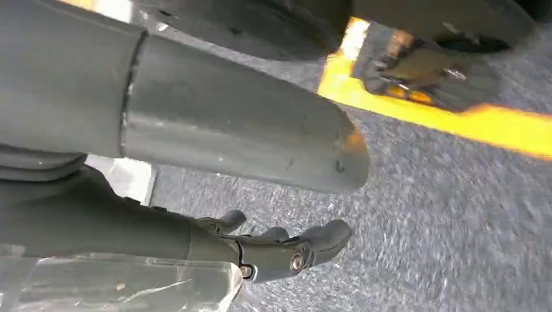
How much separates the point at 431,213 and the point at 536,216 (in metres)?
0.147

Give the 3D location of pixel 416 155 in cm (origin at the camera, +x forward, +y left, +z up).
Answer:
(54.5, -27.3, 0.6)

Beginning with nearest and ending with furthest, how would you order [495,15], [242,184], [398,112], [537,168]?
[495,15]
[537,168]
[398,112]
[242,184]

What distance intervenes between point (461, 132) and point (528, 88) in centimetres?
11.2

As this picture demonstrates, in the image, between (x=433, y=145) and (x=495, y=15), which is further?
(x=433, y=145)

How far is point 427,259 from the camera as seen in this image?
531 millimetres

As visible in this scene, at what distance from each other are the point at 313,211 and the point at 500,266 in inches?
14.18

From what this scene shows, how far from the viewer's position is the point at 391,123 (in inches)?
22.62

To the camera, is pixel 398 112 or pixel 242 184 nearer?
pixel 398 112

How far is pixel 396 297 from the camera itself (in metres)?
0.563

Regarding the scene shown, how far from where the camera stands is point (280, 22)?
0.346ft

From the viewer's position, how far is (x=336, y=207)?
64.5cm

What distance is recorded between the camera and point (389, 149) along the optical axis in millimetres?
576

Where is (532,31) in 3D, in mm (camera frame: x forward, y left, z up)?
(161, -147, 73)

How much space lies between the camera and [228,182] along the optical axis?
85.5cm

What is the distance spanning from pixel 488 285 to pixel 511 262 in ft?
0.181

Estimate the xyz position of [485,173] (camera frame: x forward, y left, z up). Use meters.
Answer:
(0.480, -0.361, -0.026)

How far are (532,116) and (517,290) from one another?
0.930ft

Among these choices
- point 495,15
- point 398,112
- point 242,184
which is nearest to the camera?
point 495,15

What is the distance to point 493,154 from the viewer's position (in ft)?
1.553

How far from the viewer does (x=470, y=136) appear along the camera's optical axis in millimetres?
494

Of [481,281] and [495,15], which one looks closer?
[495,15]

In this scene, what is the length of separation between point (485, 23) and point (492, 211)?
430 mm
